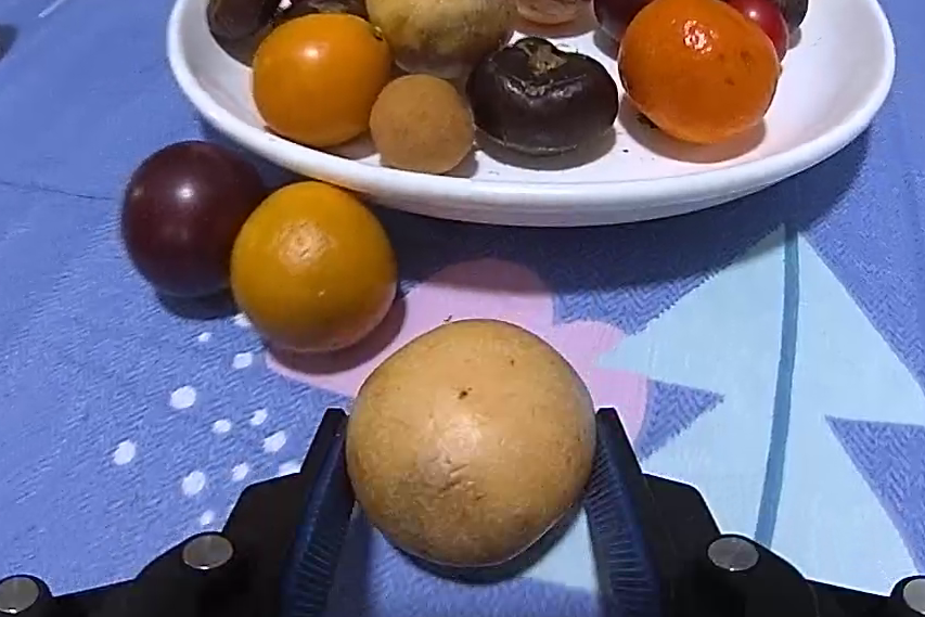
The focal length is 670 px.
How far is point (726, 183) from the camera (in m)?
0.138
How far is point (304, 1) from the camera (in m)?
0.210
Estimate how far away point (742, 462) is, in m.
0.132
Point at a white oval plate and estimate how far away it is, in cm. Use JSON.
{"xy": [834, 84], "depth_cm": 18.9}
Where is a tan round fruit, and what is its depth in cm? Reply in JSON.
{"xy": [472, 426], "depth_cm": 10.3}
